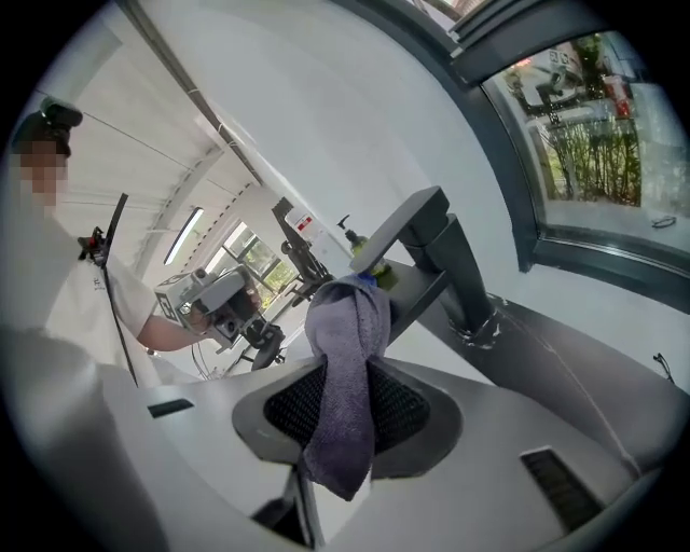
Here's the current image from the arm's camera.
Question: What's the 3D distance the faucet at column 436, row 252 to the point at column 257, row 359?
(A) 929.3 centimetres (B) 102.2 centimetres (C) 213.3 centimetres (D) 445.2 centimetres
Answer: C

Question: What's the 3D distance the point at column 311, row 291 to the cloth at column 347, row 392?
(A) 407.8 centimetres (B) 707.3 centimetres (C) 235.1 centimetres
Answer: C

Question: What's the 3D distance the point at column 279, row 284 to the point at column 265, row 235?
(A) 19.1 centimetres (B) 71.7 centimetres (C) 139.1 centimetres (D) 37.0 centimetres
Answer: C

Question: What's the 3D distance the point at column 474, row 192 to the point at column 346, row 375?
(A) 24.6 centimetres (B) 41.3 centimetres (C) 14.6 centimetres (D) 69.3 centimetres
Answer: B

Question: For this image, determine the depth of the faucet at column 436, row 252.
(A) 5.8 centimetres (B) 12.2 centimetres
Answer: B

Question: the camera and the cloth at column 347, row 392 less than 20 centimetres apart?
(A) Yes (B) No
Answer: A

